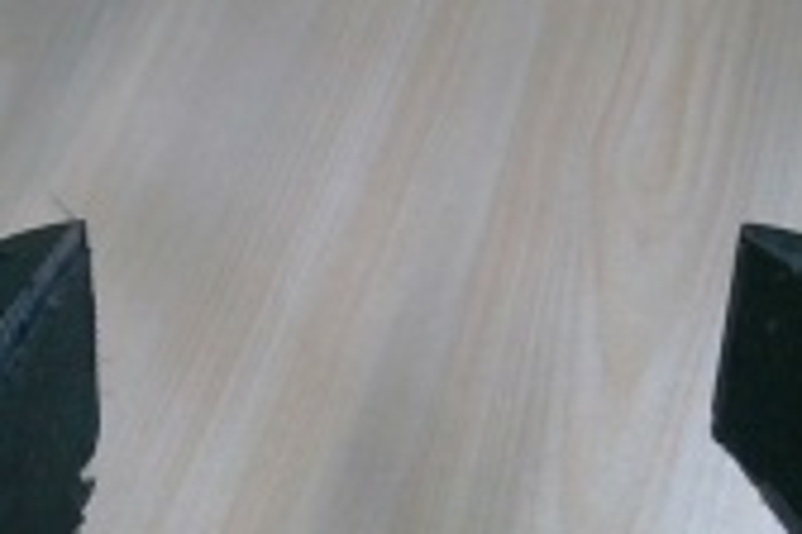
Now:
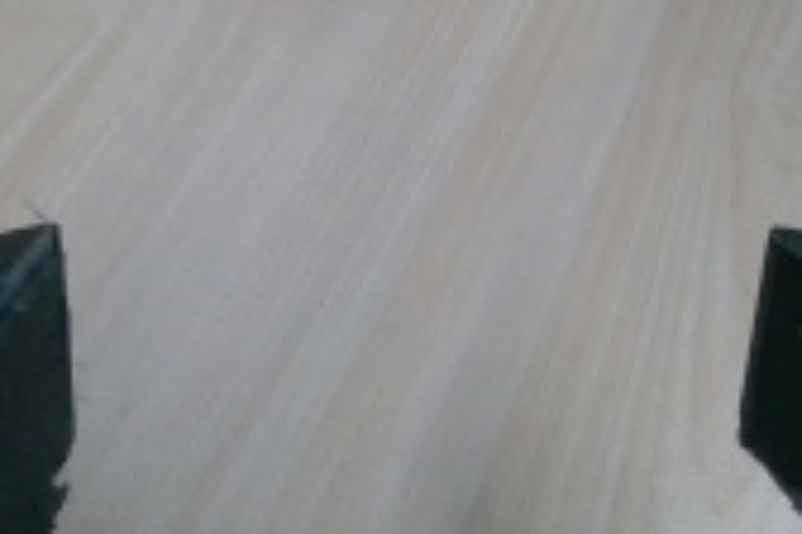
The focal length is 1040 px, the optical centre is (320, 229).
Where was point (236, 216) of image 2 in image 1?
[126, 327]
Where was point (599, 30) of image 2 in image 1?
[466, 106]
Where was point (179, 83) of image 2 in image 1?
[62, 188]
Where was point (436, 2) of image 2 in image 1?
[310, 85]
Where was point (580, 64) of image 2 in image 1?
[449, 142]
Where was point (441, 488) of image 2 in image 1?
out of view
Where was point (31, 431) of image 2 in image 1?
on the gripper
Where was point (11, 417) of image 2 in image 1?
on the gripper
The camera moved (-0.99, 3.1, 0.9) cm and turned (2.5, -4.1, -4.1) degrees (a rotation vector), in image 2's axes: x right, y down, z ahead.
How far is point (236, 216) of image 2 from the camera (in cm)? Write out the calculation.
In image 1: (126, 327)
Lens distortion: small
Without the rotation = (126, 327) rotated by (-2.5, 4.1, 4.1) degrees = (193, 360)
Disparity in y = 360 - 216 = 144 px
Pixels from centre = 360 - 229 = 131 px
Depth = (focal length · move down - pixels from centre · move ahead) / disparity = (1040 · 3.1 - 131 · 0.9) / 144 = (3224 - 117.9) / 144 = 3106.1 / 144 = 21.6 cm
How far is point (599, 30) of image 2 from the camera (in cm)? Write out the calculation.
In image 1: (466, 106)
Lens distortion: small
Without the rotation = (466, 106) rotated by (-2.5, 4.1, 4.1) degrees = (549, 164)
Disparity in y = 164 - 30 = 134 px
Pixels from centre = 164 - 229 = -65 px
Depth = (focal length · move down - pixels from centre · move ahead) / disparity = (1040 · 3.1 - (-65) · 0.9) / 134 = (3224 - (-58.5)) / 134 = 3282.5 / 134 = 24.5 cm
